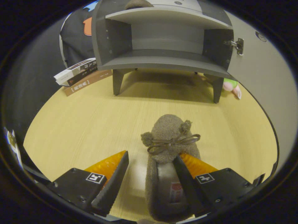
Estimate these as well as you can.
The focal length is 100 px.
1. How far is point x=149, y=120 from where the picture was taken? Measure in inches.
Approximately 9.9 in.
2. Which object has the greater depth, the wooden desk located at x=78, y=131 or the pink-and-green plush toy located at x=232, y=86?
the pink-and-green plush toy
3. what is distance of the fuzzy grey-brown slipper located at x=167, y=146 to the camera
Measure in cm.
Close to 13.5 cm.
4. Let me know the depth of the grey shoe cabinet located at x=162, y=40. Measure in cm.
It's about 36.5 cm away.
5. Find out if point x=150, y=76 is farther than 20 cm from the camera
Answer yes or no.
yes
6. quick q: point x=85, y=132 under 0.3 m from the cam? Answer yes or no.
yes
